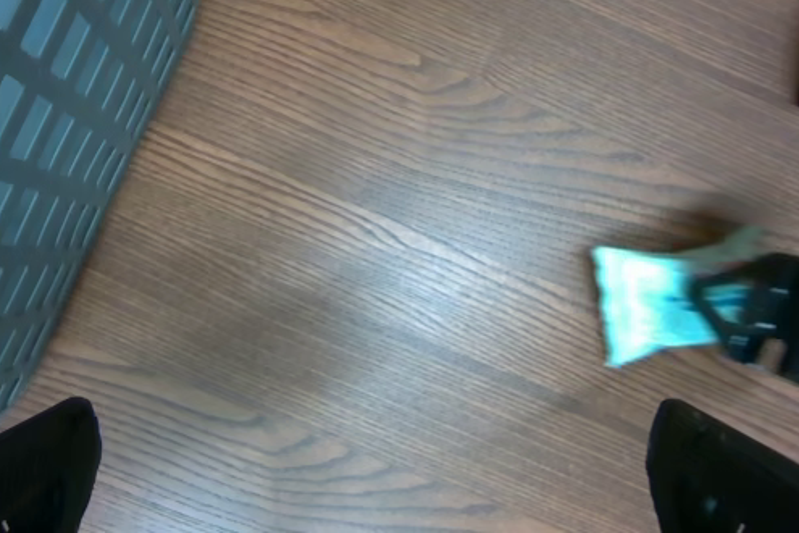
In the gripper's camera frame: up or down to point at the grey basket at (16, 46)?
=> up
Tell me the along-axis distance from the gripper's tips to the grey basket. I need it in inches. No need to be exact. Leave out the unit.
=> 5
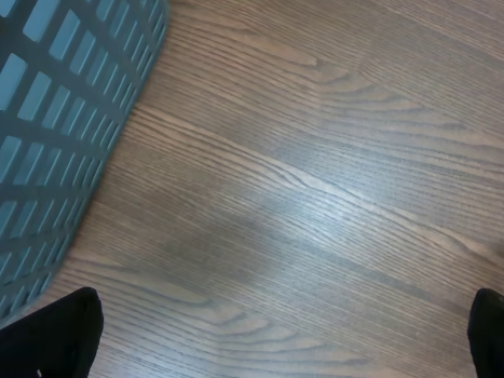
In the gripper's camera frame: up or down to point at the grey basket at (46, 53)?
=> up
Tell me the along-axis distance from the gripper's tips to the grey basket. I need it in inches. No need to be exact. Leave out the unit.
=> 5
